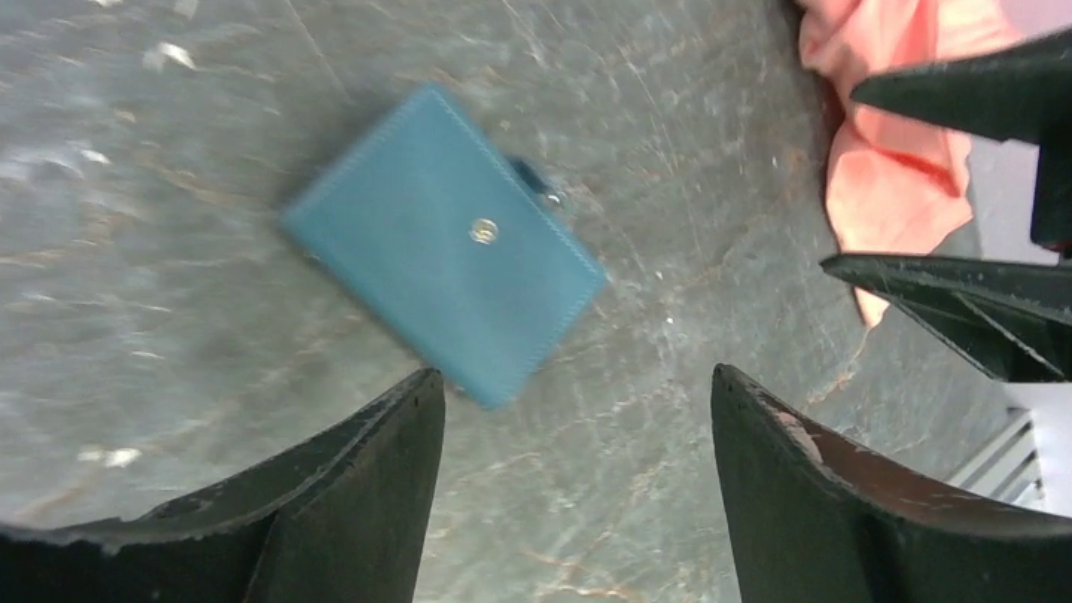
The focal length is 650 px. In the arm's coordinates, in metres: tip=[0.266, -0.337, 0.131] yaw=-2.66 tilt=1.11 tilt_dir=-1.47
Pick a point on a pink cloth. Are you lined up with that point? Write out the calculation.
Pink cloth: pixel (900, 3)
Going straight down, the gripper lands at: (391, 378)
Offset right in the picture ≈ 0.259 m
Offset up in the picture ≈ 0.204 m
Picture right, in the arm's axes = (cos(yaw), sin(yaw)) = (cos(-2.66), sin(-2.66)) = (-0.886, -0.463)
Picture up, in the arm's axes = (-sin(yaw), cos(yaw)) = (0.463, -0.886)
Move = offset right × picture right + offset up × picture up = 0.259 × (-0.886, -0.463) + 0.204 × (0.463, -0.886) = (-0.135, -0.301) m
New position = tip + move = (0.266, -0.337) + (-0.135, -0.301) = (0.131, -0.638) m
Distance to move = √((-0.135)² + (-0.301)²) = 0.330 m
Lined up (within 0.02 m)? 0.330 ≥ 0.02, so no
